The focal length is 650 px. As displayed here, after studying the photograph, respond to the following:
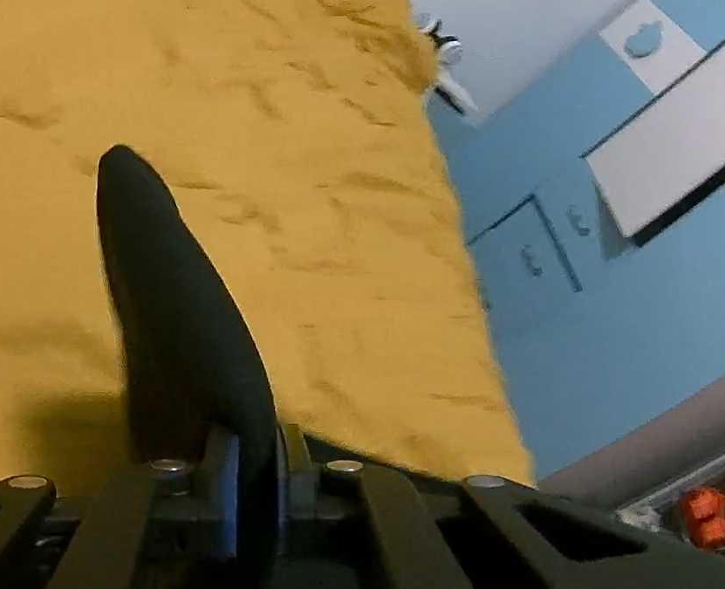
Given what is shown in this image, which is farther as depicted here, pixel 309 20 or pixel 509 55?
pixel 509 55

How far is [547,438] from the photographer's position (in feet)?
5.266

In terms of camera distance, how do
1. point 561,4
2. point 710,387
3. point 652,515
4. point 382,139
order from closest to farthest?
point 382,139 → point 710,387 → point 652,515 → point 561,4

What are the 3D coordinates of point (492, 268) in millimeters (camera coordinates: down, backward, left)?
(-79, -1996, -395)

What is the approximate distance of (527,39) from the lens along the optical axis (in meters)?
2.065

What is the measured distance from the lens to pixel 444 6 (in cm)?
193.2

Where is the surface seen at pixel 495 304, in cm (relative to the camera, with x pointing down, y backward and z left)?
(2.8, -193.1, -39.0)

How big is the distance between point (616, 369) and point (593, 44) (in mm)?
1133

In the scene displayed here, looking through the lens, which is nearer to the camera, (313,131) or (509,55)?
(313,131)

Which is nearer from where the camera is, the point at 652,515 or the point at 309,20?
the point at 309,20

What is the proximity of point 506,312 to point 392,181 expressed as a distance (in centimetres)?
114.1

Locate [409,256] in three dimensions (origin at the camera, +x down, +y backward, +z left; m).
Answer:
(-0.042, -0.741, -0.053)

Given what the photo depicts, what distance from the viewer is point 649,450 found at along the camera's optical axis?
4.908 feet

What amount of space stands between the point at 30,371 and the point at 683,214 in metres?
1.590

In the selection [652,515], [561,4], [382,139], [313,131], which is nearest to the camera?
[313,131]

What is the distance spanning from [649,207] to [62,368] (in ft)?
5.304

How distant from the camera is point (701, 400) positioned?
4.455 ft

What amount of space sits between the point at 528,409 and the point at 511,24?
3.977 feet

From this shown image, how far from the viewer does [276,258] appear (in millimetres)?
520

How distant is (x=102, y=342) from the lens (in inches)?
12.87

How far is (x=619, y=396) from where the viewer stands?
1.494 meters

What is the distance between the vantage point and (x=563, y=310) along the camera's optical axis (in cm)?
172.7

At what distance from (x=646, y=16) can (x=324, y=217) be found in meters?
1.786
